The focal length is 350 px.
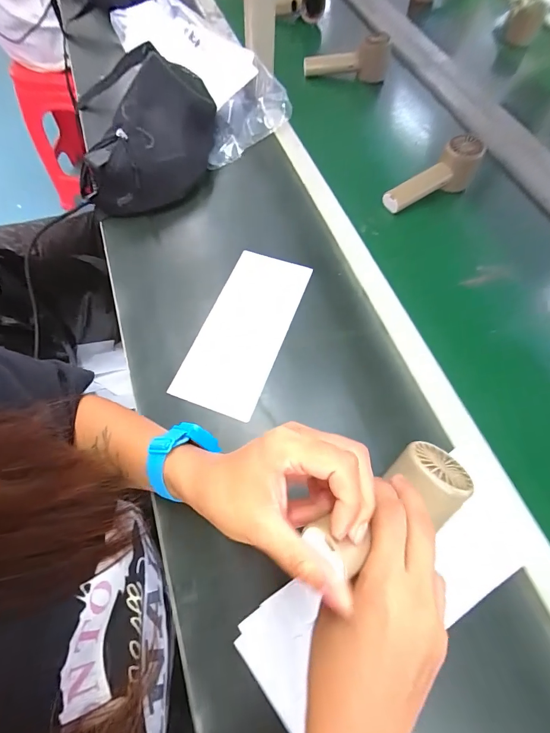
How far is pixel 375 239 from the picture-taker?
490 millimetres

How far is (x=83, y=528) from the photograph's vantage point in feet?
0.74

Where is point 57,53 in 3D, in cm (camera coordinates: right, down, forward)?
(-65.0, -93.7, 103.6)

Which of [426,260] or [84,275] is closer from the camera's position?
[426,260]

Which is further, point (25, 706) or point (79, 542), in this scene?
point (79, 542)

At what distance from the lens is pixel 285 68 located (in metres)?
0.72

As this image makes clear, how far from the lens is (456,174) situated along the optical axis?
0.52 meters

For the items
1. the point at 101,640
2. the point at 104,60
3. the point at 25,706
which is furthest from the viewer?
the point at 104,60

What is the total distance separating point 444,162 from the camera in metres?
0.52

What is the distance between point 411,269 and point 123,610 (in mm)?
487

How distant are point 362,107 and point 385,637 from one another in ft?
2.95

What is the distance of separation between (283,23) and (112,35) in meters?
0.37

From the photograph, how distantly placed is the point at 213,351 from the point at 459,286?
34.5 cm

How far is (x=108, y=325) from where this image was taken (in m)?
0.98

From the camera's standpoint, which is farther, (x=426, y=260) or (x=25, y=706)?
(x=426, y=260)

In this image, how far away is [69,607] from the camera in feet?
0.67

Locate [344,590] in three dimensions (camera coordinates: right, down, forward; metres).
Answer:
(0.035, 0.114, 0.176)

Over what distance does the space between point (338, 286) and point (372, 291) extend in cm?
4.6

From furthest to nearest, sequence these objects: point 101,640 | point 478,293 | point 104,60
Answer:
point 104,60 > point 478,293 > point 101,640

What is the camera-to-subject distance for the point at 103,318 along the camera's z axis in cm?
96.2

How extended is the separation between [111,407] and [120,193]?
1.102 ft

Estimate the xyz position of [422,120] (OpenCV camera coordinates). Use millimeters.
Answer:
(320, -533, 749)

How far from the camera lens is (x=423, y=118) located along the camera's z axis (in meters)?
0.75
